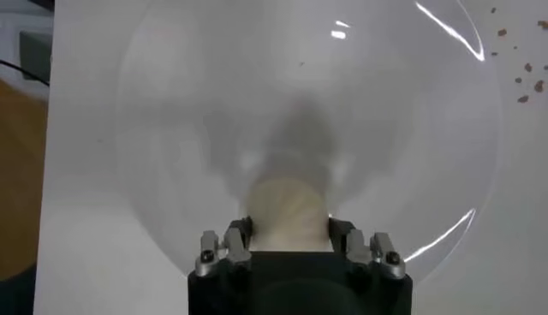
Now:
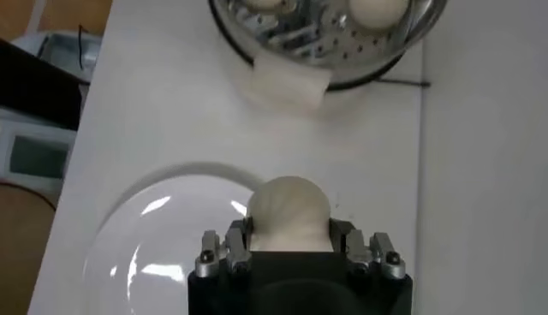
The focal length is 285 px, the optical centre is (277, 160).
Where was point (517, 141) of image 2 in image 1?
out of view
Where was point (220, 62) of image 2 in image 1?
out of view
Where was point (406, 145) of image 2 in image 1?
out of view
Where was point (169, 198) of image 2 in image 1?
out of view
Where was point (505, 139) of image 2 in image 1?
out of view
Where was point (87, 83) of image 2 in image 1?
out of view
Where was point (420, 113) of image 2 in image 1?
out of view
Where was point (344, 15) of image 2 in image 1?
out of view
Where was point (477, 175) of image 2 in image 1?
out of view
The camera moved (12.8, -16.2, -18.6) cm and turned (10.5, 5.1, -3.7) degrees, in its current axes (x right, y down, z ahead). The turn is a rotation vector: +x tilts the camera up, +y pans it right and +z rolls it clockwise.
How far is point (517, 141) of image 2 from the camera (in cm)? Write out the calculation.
Same point in image 1: out of view, so can't triangulate
Depth ≈ 34.6 cm
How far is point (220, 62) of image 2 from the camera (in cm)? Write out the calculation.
Same point in image 1: out of view, so can't triangulate
Depth ≈ 50.5 cm
